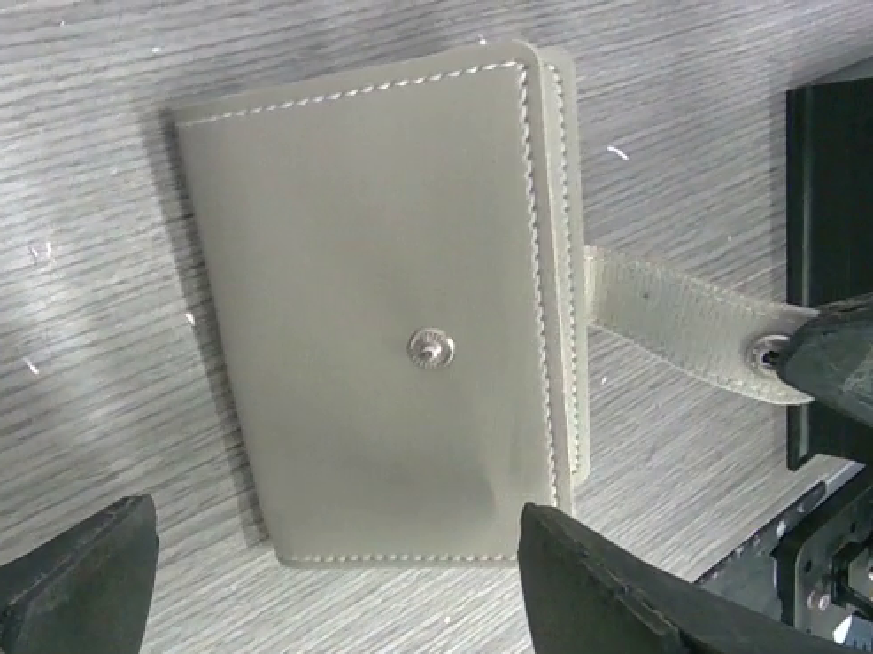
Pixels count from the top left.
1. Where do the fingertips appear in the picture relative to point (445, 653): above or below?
above
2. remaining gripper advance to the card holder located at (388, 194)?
4.4 centimeters
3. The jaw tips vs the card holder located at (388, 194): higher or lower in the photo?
lower
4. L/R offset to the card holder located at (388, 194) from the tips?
1.1 centimeters to the right
